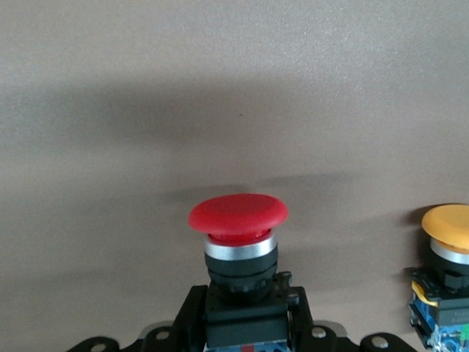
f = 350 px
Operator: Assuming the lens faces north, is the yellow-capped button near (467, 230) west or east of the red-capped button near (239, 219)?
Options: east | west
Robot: east
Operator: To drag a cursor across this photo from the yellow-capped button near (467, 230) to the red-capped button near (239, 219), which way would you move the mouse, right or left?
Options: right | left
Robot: left
